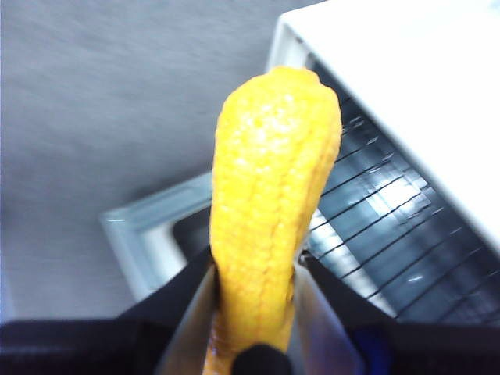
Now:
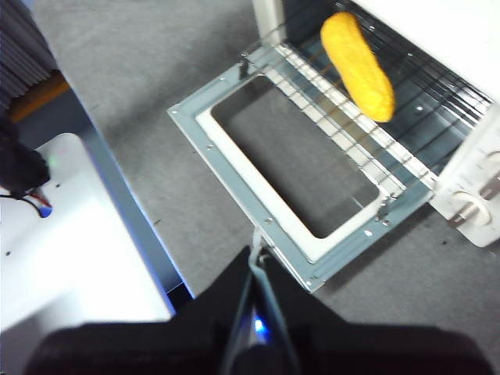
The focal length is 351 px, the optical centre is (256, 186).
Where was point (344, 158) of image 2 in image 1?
hidden
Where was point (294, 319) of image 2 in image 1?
on the gripper
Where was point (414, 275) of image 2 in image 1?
out of view
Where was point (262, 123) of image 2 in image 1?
hidden
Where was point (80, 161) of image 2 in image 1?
out of view
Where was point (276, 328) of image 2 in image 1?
on the gripper
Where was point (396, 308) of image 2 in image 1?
out of view
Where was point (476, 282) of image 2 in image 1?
out of view
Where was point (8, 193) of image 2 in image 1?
out of view
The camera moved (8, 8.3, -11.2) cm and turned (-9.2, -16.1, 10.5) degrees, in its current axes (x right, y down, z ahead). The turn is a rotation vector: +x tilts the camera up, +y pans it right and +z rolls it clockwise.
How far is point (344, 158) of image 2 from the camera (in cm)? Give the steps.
In image 1: hidden, so can't triangulate
Depth by eye ≈ 43.7 cm
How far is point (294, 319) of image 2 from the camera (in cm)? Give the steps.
In image 1: it moves with the camera, so can't triangulate
Depth by eye ≈ 7.9 cm
